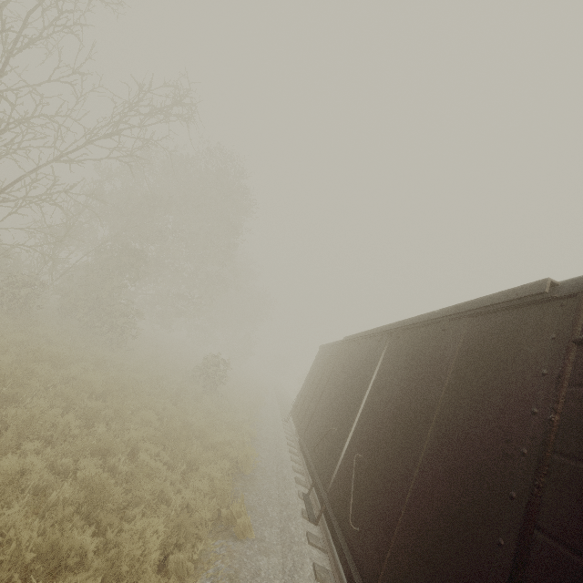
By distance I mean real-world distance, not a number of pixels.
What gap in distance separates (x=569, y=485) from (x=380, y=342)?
4733 millimetres

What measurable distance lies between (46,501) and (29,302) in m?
12.2

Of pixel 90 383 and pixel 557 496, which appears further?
pixel 90 383

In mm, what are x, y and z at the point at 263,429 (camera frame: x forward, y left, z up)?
(14461, 1378, -6846)

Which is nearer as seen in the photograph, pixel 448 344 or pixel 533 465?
pixel 533 465

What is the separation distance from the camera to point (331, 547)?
19.8ft

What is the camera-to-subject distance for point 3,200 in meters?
8.37

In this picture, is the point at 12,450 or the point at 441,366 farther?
the point at 12,450

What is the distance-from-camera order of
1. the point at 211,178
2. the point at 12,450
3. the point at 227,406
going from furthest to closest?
the point at 211,178 → the point at 227,406 → the point at 12,450

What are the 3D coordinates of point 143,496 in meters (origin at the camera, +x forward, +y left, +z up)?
(5.63, 2.86, -3.95)

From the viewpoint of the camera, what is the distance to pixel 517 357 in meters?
2.80

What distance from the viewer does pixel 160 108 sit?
11055mm

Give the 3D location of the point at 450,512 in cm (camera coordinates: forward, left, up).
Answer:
(269, -147, -204)

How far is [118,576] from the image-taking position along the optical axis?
164 inches

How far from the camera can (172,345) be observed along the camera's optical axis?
93.8 ft

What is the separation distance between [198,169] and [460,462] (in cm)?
2610

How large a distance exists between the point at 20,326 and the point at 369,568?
1495 cm

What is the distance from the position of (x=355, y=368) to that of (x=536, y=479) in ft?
17.9

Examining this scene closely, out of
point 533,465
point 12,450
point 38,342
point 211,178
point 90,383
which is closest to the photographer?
point 533,465

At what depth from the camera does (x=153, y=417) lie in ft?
29.9
